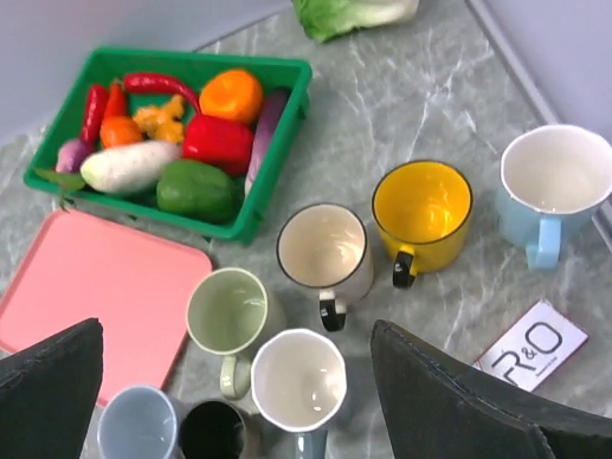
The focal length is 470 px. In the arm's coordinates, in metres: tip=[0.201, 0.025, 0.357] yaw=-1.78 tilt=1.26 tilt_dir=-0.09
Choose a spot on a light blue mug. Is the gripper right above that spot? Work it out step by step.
Light blue mug: pixel (558, 167)
Going straight down, the gripper lands at: (373, 412)
Gap right in the picture: about 0.179 m
Gap up in the picture: about 0.187 m
Picture right, in the arm's axes = (cos(yaw), sin(yaw)) = (cos(-1.78), sin(-1.78)) = (-0.208, -0.978)
Picture up, in the arm's axes = (-sin(yaw), cos(yaw)) = (0.978, -0.208)
Move = gap right * picture right + gap up * picture up = 0.179 * (-0.208, -0.978) + 0.187 * (0.978, -0.208) = (0.146, -0.214) m
New position = tip + move = (0.201, 0.025) + (0.146, -0.214) = (0.347, -0.189) m
Distance to move = sqrt(0.146^2 + (-0.214)^2) = 0.259 m
Lined up (within 0.02 m)? 0.259 >= 0.02, so no
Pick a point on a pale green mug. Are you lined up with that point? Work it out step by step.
Pale green mug: pixel (234, 315)
Going straight down, the gripper lands at: (373, 412)
Gap right in the picture: about -0.146 m
Gap up in the picture: about 0.111 m
Picture right, in the arm's axes = (cos(yaw), sin(yaw)) = (cos(-1.78), sin(-1.78)) = (-0.208, -0.978)
Picture up, in the arm's axes = (-sin(yaw), cos(yaw)) = (0.978, -0.208)
Move = gap right * picture right + gap up * picture up = -0.146 * (-0.208, -0.978) + 0.111 * (0.978, -0.208) = (0.139, 0.120) m
New position = tip + move = (0.201, 0.025) + (0.139, 0.120) = (0.340, 0.145) m
Distance to move = sqrt(0.139^2 + 0.120^2) = 0.184 m
Lined up (within 0.02 m)? 0.184 >= 0.02, so no
